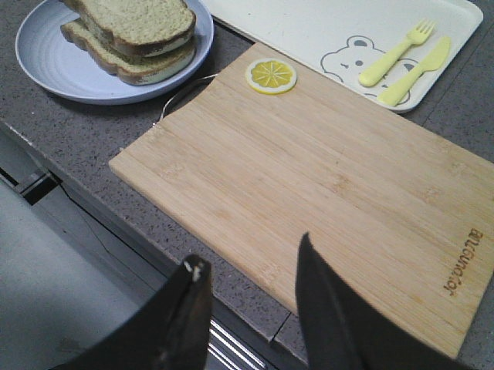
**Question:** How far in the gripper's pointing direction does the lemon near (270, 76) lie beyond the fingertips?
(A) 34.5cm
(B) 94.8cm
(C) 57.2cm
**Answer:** (A)

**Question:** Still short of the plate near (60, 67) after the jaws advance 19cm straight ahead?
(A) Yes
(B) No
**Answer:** (A)

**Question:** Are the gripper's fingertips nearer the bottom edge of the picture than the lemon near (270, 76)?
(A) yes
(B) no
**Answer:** (A)

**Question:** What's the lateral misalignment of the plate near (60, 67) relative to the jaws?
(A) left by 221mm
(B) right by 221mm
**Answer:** (A)

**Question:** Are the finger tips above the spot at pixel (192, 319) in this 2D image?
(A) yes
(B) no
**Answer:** (A)

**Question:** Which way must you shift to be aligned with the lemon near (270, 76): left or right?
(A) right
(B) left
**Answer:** (A)

